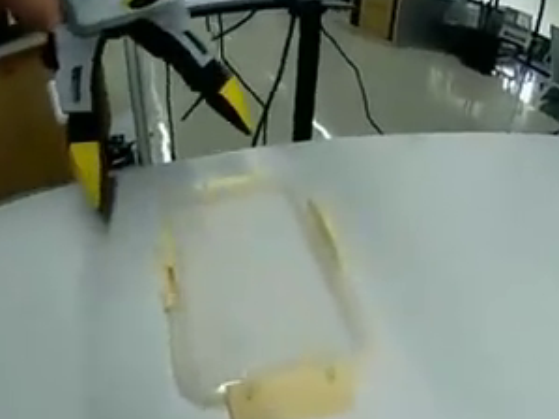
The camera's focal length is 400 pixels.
Question: What is the distance between the camera and the spot at (x=556, y=191)?
Answer: 38.5 cm

Question: How far off is the spot at (x=444, y=380) from whoever took this picture?
Answer: 19.2 cm

Question: Could you estimate how much farther the spot at (x=436, y=17) is from the camera than the spot at (x=414, y=72)?
Answer: 71.8 cm

Question: delta depth the spot at (x=148, y=139) vs the spot at (x=98, y=264)?
Answer: 145.9 cm

